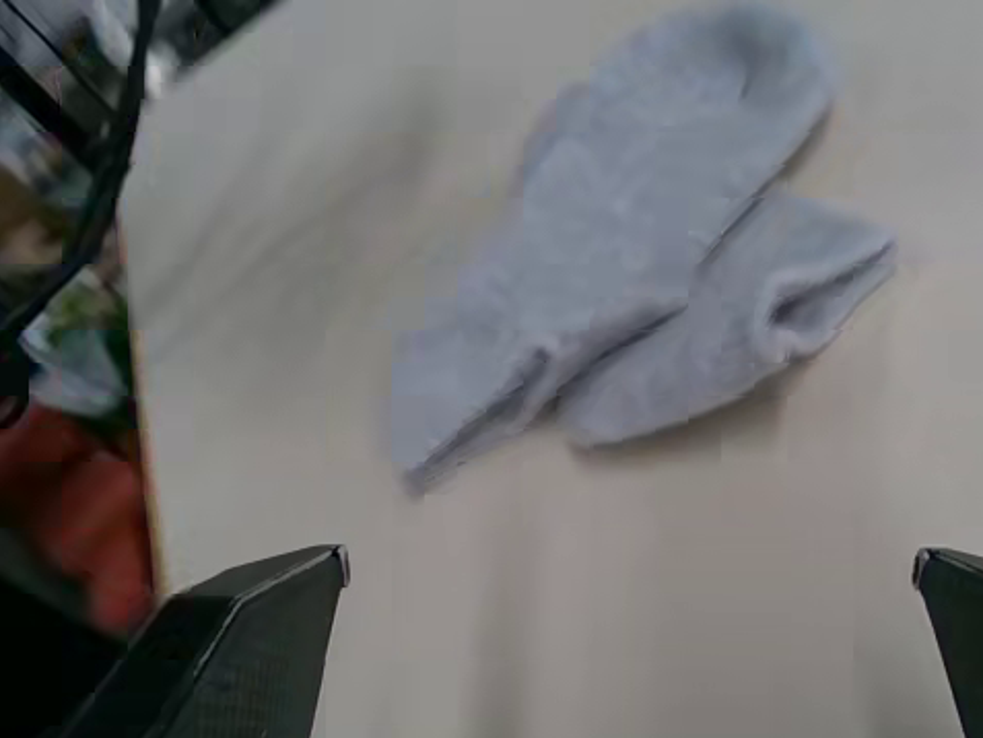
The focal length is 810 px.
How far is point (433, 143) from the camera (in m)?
0.334
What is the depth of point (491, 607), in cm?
18.2
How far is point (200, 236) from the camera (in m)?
0.380
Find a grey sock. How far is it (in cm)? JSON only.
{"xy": [775, 297], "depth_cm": 17.7}
